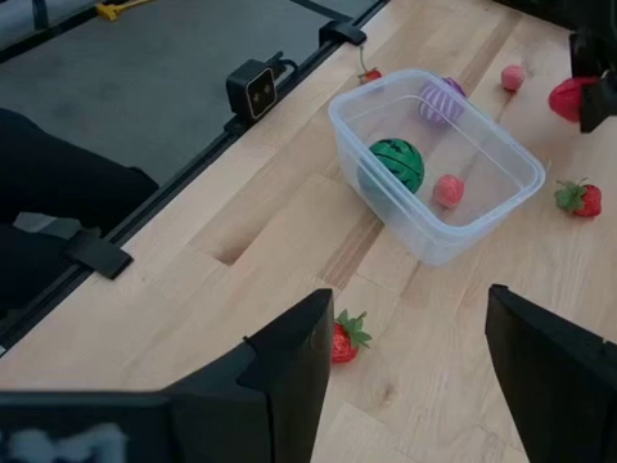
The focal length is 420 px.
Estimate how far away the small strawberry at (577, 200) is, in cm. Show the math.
Actual size: about 3.3 cm
Edges: (577, 183), (577, 215)
Size in pixels = 215 - 183 = 32 px
Distance from the camera = focal length * actual size / size in pixels = 420 * 3.3 / 32 = 43.3 cm
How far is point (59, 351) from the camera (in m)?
0.301
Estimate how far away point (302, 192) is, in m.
0.403
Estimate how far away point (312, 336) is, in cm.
8.1
